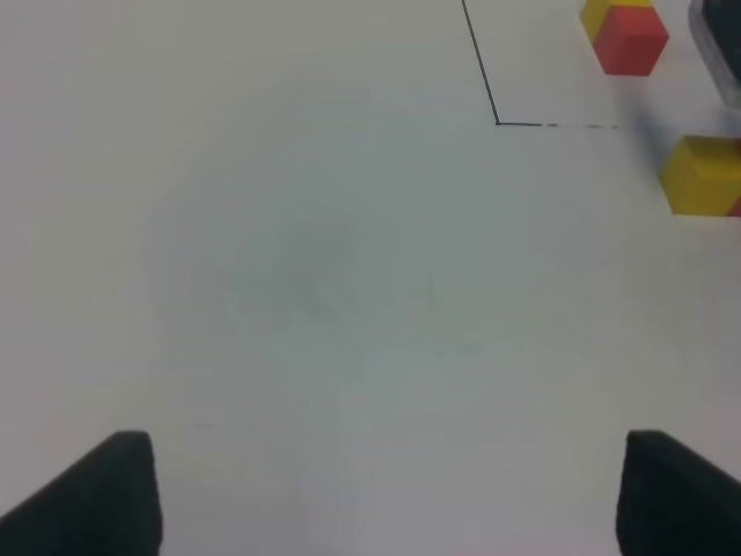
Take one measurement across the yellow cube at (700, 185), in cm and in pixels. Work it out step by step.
True size: about 5.6 cm
Opposite edges: (700, 136), (700, 216)
Size in pixels = 216 - 136 = 80 px
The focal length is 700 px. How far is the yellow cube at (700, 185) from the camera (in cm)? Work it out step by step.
Depth = focal length * true size / size in pixels = 700 * 5.6 / 80 = 49.0 cm
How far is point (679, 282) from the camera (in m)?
0.466
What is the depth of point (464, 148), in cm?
51.9
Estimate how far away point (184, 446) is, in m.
0.357
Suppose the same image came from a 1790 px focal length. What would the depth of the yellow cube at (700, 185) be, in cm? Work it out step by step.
Depth = focal length * true size / size in pixels = 1790 * 5.6 / 80 = 125.3 cm
